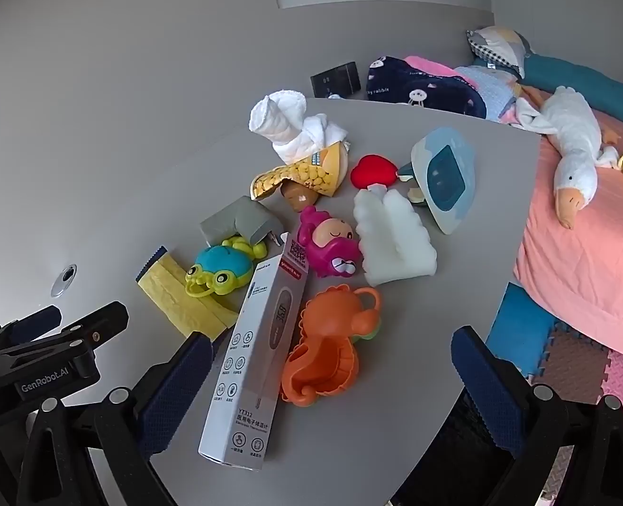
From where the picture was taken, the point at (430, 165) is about 203 millimetres away.
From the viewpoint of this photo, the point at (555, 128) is 656 millimetres away.
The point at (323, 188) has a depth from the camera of 261 millimetres.
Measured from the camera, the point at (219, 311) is 203 millimetres away.
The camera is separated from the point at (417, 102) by 553 millimetres.
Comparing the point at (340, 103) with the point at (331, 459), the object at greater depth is the point at (340, 103).
